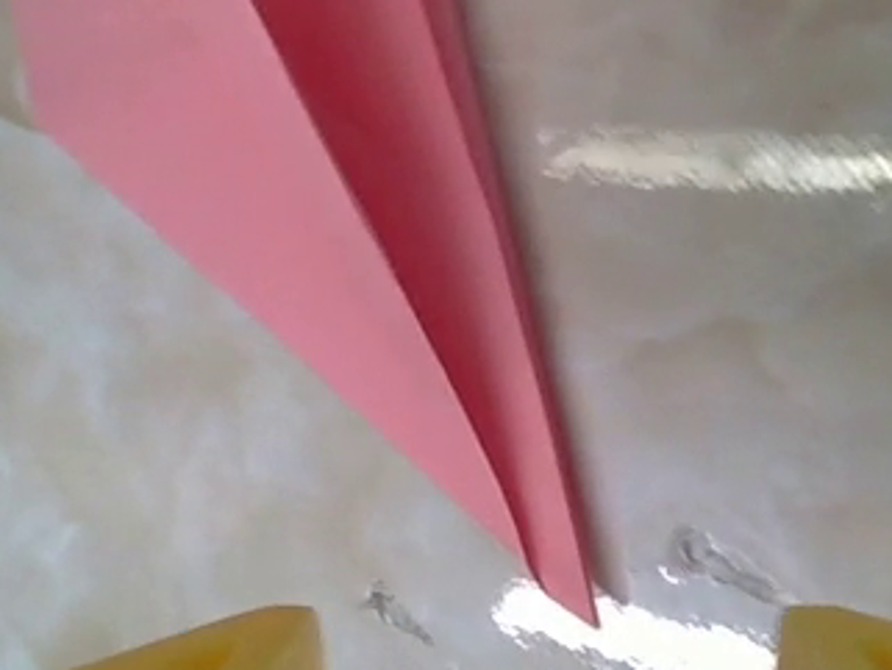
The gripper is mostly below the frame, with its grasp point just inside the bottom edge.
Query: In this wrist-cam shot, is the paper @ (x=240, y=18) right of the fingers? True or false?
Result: False.
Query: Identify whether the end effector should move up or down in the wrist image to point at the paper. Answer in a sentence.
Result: For pointing at the paper, the required shift in the wrist image is up.
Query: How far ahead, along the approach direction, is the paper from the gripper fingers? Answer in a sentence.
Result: The approach-axis offset between the TCP and the paper is 3.6 in.
